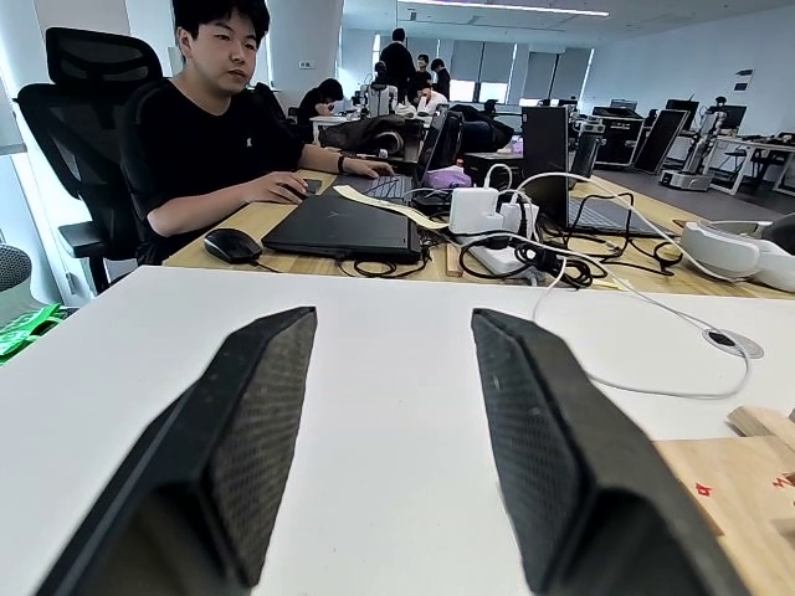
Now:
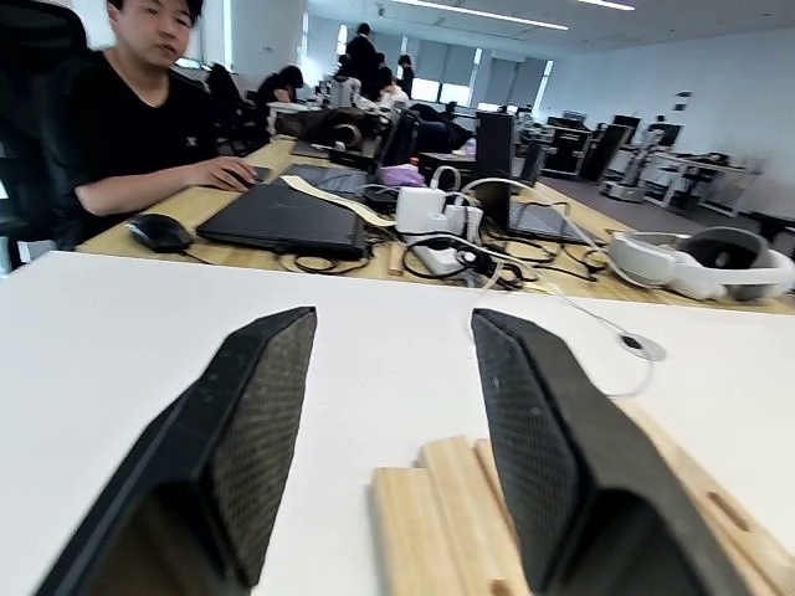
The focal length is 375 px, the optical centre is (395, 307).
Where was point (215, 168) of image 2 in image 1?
[270, 183]
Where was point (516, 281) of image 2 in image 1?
[582, 278]
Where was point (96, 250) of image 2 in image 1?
[178, 263]
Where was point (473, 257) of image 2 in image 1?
[534, 255]
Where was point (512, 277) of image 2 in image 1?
[577, 274]
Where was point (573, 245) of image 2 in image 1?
[641, 238]
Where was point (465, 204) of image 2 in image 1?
[520, 201]
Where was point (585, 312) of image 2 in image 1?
[664, 308]
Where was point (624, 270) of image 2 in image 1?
[702, 262]
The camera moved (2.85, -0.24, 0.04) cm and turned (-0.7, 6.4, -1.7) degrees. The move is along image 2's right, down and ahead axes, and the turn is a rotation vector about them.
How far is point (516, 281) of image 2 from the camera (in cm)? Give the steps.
Match in image 1: (582, 278)
Lens distortion: small
Without the rotation = (582, 278) rotated by (0.7, -6.4, 1.7) degrees = (533, 280)
Parallax in x = 533 - 516 = 17 px
Pixels from centre = 533 - 395 = 138 px
Depth = (focal length · move right - pixels from centre · move ahead) / parallax = (375 · 2.85 - 138 · 0.04) / 17 = (1068.75 - 5.52) / 17 = 1063.23 / 17 = 62.5 cm
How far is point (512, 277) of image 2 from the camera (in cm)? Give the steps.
Match in image 1: (577, 274)
Lens distortion: small
Without the rotation = (577, 274) rotated by (0.7, -6.4, 1.7) degrees = (529, 276)
Parallax in x = 529 - 512 = 17 px
Pixels from centre = 529 - 395 = 134 px
Depth = (focal length · move right - pixels from centre · move ahead) / parallax = (375 · 2.85 - 134 · 0.04) / 17 = (1068.75 - 5.36) / 17 = 1063.39 / 17 = 62.6 cm
